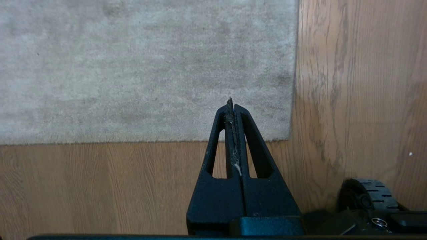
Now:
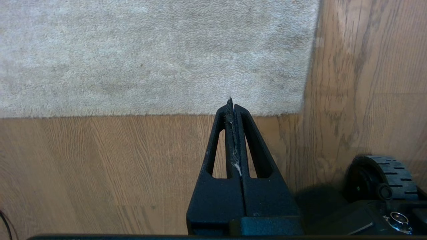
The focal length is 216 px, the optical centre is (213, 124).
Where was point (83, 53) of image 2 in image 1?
[110, 89]
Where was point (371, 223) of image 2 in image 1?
[354, 225]
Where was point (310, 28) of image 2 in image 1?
[290, 70]
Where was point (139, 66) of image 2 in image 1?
[154, 99]
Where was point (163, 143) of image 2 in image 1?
[169, 167]
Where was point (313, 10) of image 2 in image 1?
[291, 58]
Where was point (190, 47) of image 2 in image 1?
[196, 85]
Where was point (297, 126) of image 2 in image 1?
[288, 152]
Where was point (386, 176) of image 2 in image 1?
[369, 192]
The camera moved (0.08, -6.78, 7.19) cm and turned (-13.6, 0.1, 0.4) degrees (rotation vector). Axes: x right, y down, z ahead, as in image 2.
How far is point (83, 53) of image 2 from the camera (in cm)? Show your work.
Match in image 1: (110, 89)
Lens distortion: small
Corrected for the turn = (110, 89) rotated by (13.6, -0.1, -0.4) degrees = (102, 34)
Disparity in x = 102 − 83 = 19 px
Pixels from centre = 102 − 213 = -111 px
Depth = (focal length × move right − pixels from centre × move ahead) ÷ disparity = (216 × 0.08 − (-111) × 7.19) ÷ 19 = (17.28 − (-798.09)) ÷ 19 = 815.37 ÷ 19 = 42.9 cm
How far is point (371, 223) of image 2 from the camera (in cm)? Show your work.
Match in image 1: (354, 225)
Lens distortion: small
Corrected for the turn = (354, 225) rotated by (13.6, -0.1, -0.4) degrees = (343, 167)
Disparity in y = 167 − 223 = -56 px
Pixels from centre = 167 − 124 = 43 px
Depth = (focal length × move down − pixels from centre × move ahead) ÷ disparity = (216 × (-6.78) − 43 × 7.19) ÷ (-56) = (-1464.48 − 309.17) ÷ (-56) = -1773.65 ÷ (-56) = 31.7 cm
